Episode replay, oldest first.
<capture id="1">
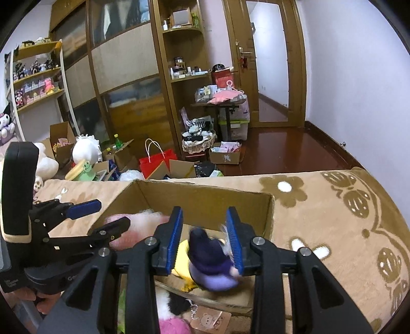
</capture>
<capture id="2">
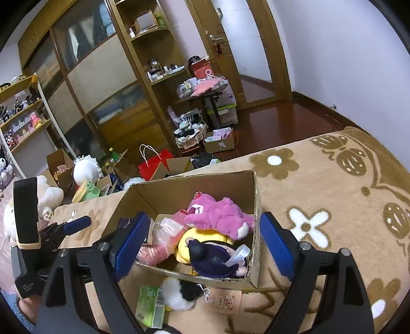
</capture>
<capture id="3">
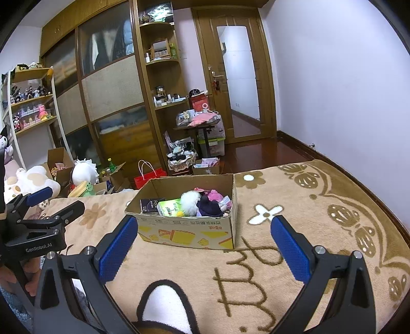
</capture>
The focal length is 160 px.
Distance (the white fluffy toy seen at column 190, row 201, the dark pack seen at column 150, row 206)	10.2 cm
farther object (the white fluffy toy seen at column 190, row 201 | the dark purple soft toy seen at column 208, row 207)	the white fluffy toy
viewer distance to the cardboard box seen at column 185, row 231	30.3 cm
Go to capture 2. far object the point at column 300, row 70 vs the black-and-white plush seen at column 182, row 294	the point at column 300, row 70
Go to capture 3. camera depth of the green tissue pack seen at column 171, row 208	32.8 cm
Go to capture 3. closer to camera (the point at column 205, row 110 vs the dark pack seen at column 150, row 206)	the dark pack seen at column 150, row 206
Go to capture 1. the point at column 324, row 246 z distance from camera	19.1 cm
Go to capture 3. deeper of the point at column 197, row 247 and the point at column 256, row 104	the point at column 256, row 104
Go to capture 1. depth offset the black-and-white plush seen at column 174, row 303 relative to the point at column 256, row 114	-156.5 cm
